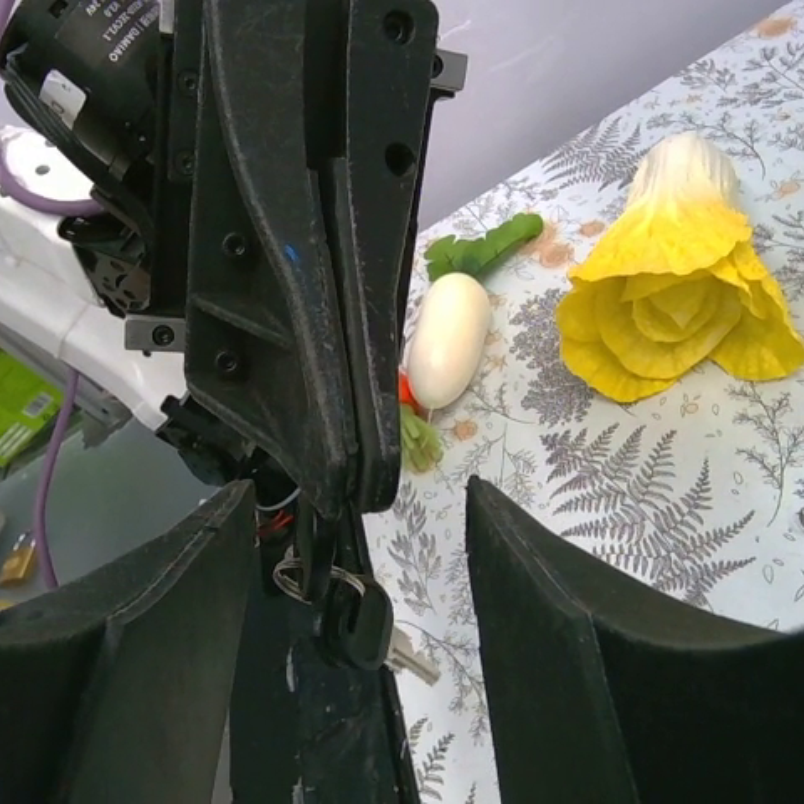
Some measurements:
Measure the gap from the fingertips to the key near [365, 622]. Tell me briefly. 2.9 cm away.
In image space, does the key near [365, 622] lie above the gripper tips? No.
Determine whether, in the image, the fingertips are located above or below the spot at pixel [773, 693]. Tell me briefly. In the image, the fingertips are above the spot at pixel [773, 693].
